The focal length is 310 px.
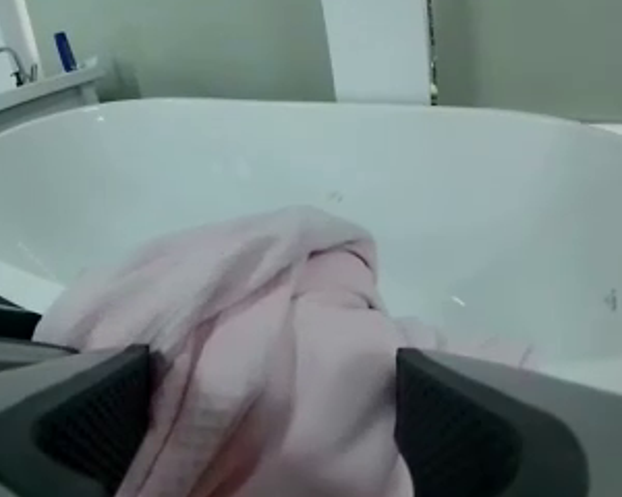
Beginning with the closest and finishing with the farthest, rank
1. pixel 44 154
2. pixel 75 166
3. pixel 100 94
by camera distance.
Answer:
1. pixel 44 154
2. pixel 75 166
3. pixel 100 94

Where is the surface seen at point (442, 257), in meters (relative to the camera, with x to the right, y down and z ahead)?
(0.285, 0.024, 0.676)

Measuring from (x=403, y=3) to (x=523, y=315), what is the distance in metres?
0.67

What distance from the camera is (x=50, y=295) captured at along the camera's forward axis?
191mm

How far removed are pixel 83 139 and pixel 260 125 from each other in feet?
1.67

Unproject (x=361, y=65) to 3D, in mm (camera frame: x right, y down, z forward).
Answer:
(118, -386, 604)

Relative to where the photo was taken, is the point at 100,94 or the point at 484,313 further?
the point at 100,94

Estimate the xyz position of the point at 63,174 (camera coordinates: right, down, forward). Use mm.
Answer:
(-642, -176, 652)

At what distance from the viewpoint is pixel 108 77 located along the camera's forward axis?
3.285ft

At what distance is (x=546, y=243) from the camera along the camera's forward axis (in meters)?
0.59

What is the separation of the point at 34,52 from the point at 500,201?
204.1 cm

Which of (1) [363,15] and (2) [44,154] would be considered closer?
(1) [363,15]

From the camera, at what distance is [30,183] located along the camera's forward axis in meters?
0.57

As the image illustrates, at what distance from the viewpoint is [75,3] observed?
825 mm

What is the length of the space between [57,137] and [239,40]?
1.942ft

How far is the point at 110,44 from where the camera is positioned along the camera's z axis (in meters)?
0.90

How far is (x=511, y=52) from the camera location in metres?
0.61

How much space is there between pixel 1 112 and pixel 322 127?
894 millimetres

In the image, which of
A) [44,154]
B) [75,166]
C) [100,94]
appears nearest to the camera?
[44,154]

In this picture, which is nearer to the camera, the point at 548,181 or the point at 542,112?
the point at 548,181

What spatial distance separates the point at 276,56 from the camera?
77.5cm

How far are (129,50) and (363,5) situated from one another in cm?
89.9

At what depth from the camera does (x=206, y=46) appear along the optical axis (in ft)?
2.67
